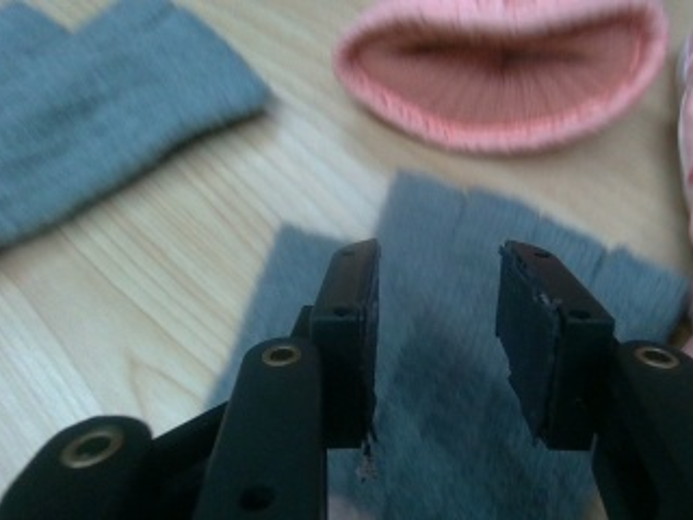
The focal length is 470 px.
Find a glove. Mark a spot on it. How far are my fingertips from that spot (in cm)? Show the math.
Where the fingertips would meet: pixel (430, 287), depth: about 11.2 cm
Glove: pixel (501, 76), depth: about 15.5 cm
Ahead = object depth - fingertip depth = 15.5 - 11.2 = 4.3 cm
Right of the fingertips: about 2.7 cm
Down from the fingertips: about -6.7 cm
Total distance = sqrt(ahead^2 + right^2 + down^2) = sqrt(4.3^2 + 2.7^2 + (-6.7)^2) = 8.4 cm
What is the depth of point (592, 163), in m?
0.170
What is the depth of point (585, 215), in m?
0.160
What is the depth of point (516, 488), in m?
0.119
